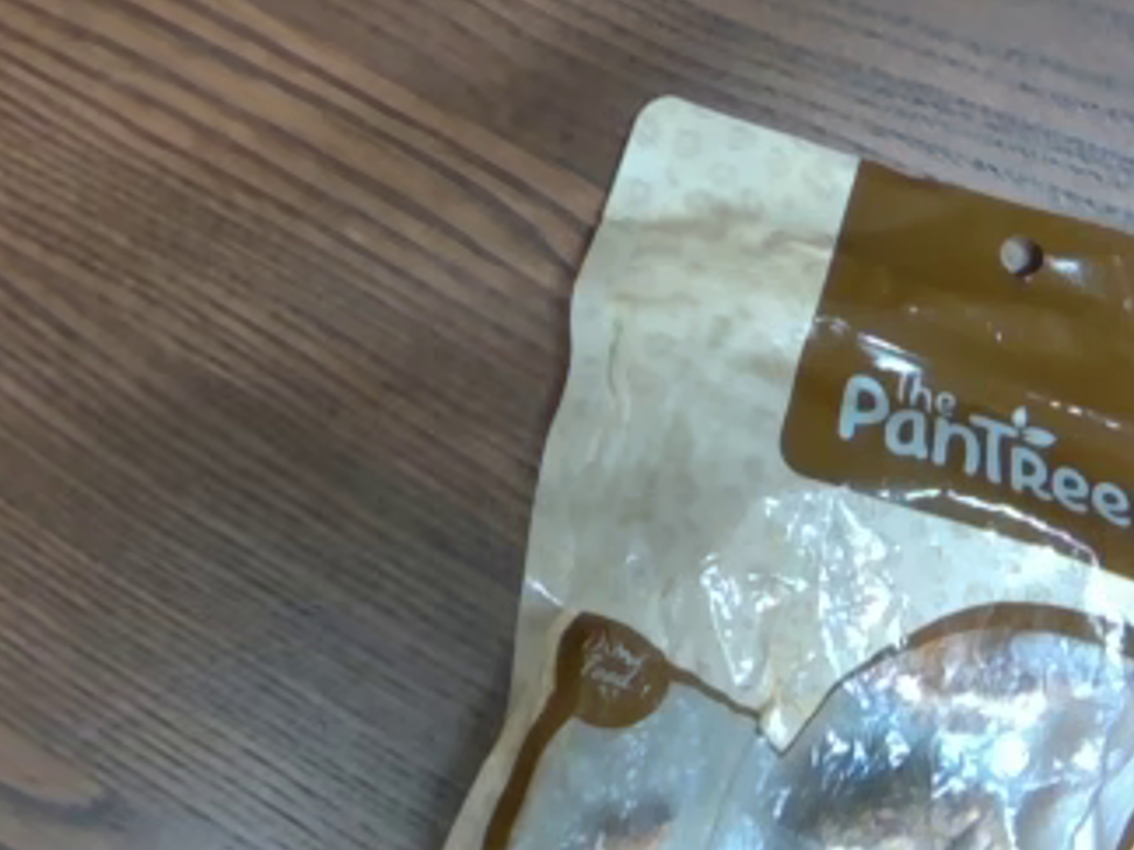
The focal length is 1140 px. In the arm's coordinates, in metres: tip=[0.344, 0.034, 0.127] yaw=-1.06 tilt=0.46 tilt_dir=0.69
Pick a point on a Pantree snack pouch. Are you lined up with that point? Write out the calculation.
Pantree snack pouch: at (978, 470)
Spot straight below the gripper: (599, 516)
Error right in the picture: about 0.067 m
Error up in the picture: about 0.012 m
Picture right, in the arm's axes = (cos(yaw), sin(yaw)) = (cos(-1.06), sin(-1.06)) = (0.489, -0.872)
Picture up, in the arm's axes = (-sin(yaw), cos(yaw)) = (0.872, 0.489)
Move = error right * picture right + error up * picture up = 0.067 * (0.489, -0.872) + 0.012 * (0.872, 0.489) = (0.043, -0.053) m
New position = tip + move = (0.344, 0.034) + (0.043, -0.053) = (0.387, -0.019) m
Distance to move = sqrt(0.043^2 + (-0.053)^2) = 0.068 m
Lined up (within 0.02 m)? 0.068 >= 0.02, so no
